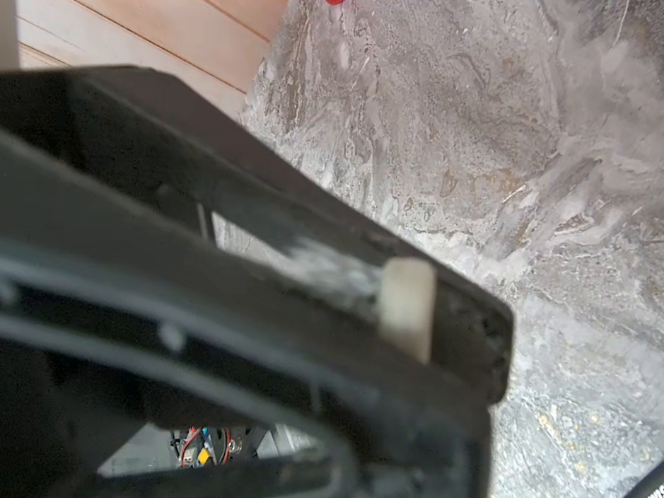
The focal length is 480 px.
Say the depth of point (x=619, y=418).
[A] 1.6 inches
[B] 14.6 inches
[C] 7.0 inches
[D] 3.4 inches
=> [C]
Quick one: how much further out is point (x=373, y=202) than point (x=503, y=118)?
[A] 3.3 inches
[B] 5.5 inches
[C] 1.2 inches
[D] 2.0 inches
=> [A]
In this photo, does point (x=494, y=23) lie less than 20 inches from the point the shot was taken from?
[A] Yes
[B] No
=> [A]
